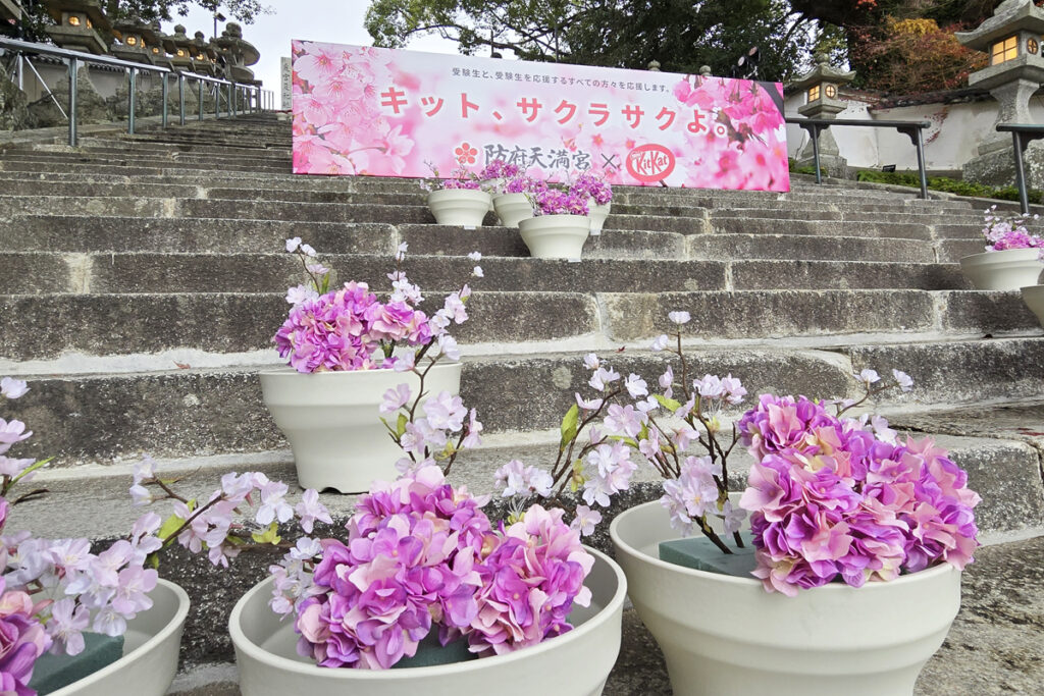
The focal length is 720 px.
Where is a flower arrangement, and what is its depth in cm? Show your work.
Position in the image: (789, 487)
Opposite edges: (510, 463), (973, 521)
Apparent size = sqrt((973 - 510)^2 + (521 - 463)^2) = 467 px
Actual size ≈ 51.1 cm
Depth = focal length * actual size / apparent size = 720 * 51.1 / 467 = 78.8 cm
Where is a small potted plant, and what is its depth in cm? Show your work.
Position in the image: (354, 370)
Opposite edges: (304, 486), (404, 245)
Apparent size = sqrt((404 - 304)^2 + (486 - 245)^2) = 261 px
Actual size ≈ 40.3 cm
Depth = focal length * actual size / apparent size = 720 * 40.3 / 261 = 111.2 cm
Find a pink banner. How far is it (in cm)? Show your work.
Position in the image: (531, 120)
Opposite edges: (294, 103), (782, 137)
Apparent size = sqrt((782 - 294)^2 + (137 - 103)^2) = 489 px
Actual size ≈ 338.2 cm
Depth = focal length * actual size / apparent size = 720 * 338.2 / 489 = 498.0 cm
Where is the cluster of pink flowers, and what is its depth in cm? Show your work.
Position in the image: (435, 576)
Opposite edges: (272, 601), (589, 557)
Apparent size = sqrt((589 - 272)^2 + (601 - 557)^2) = 320 px
Actual size ≈ 29.8 cm
Depth = focal length * actual size / apparent size = 720 * 29.8 / 320 = 67.0 cm
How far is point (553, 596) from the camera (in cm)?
68.9
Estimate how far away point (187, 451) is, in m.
1.434
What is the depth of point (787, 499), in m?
0.744
